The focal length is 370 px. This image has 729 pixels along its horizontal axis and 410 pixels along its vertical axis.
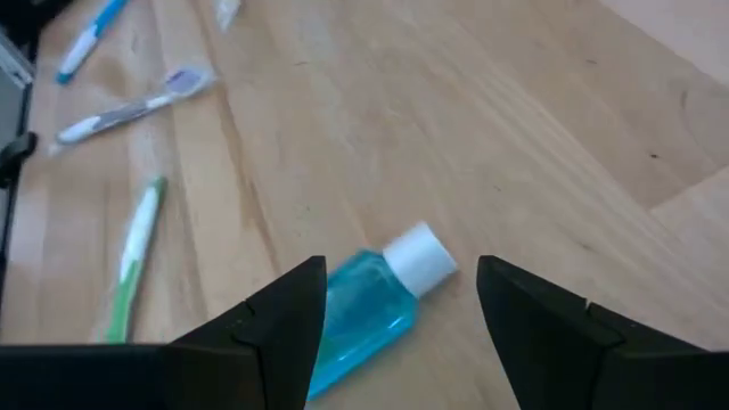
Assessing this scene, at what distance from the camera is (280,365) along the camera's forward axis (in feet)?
0.222

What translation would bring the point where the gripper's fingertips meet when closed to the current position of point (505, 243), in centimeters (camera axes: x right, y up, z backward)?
(4.3, 0.5, -3.3)

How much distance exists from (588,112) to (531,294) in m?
0.104

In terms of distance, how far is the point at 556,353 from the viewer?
0.070 metres

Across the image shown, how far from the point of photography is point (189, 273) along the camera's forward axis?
207mm

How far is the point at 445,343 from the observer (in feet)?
0.452

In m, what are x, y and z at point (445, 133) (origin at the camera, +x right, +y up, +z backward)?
(0.037, 0.034, -0.171)

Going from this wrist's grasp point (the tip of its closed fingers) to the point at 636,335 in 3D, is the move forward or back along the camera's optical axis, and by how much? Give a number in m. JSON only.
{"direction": "back", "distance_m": 0.048}

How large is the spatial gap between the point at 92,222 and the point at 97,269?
42mm

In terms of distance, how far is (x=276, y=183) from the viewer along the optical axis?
205mm

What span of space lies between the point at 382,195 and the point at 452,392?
86 mm

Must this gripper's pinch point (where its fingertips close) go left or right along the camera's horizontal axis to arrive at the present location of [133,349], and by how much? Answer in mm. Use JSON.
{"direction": "left", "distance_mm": 33}

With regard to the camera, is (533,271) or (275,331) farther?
(533,271)

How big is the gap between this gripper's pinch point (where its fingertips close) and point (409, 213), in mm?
58

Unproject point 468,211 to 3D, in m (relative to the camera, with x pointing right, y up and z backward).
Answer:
(0.042, -0.002, -0.153)

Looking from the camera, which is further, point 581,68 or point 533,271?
point 581,68

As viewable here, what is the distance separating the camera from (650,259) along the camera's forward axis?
0.396 ft

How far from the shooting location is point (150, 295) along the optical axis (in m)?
0.214

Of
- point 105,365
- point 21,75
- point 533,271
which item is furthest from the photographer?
point 21,75

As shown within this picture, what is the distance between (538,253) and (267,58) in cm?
21.1

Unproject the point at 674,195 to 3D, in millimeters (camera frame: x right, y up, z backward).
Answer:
(105, 4, -124)

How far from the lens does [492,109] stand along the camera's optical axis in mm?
166

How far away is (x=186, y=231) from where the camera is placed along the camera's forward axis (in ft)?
0.726

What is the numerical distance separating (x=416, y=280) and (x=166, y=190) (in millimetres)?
188

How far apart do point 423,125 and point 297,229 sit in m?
0.080

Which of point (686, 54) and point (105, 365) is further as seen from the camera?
point (686, 54)

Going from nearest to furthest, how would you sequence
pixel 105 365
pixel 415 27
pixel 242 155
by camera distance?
pixel 105 365, pixel 415 27, pixel 242 155
